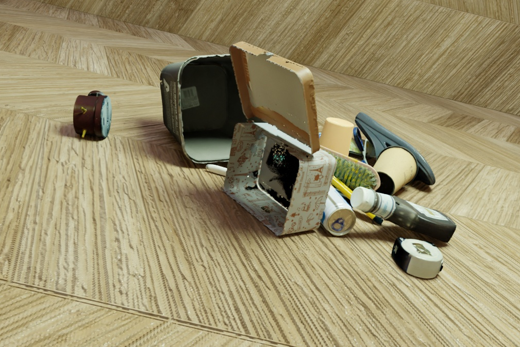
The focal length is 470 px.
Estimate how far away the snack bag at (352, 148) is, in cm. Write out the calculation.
Edge pixels: (320, 137), (374, 151)
Real size across the view ~ 14.3 cm
Size in pixels = sqrt((374 - 320)**2 + (151 - 137)**2) = 56 px
Depth = focal length * real size / size in pixels = 470 * 14.3 / 56 = 120.0 cm
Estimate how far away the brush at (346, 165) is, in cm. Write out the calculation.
Edge pixels: (320, 149), (379, 176)
Real size across the view ~ 12.5 cm
Size in pixels = sqrt((379 - 320)**2 + (176 - 149)**2) = 65 px
Depth = focal length * real size / size in pixels = 470 * 12.5 / 65 = 90.4 cm
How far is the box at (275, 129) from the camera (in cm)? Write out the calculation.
Edge pixels: (284, 57), (275, 234)
Real size across the view ~ 27.0 cm
Size in pixels = sqrt((284 - 275)**2 + (234 - 57)**2) = 177 px
Depth = focal length * real size / size in pixels = 470 * 27.0 / 177 = 71.7 cm
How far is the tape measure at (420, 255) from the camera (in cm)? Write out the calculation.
Edge pixels: (391, 256), (443, 256)
Real size across the view ~ 7.6 cm
Size in pixels = 443 - 391 = 52 px
Depth = focal length * real size / size in pixels = 470 * 7.6 / 52 = 68.7 cm
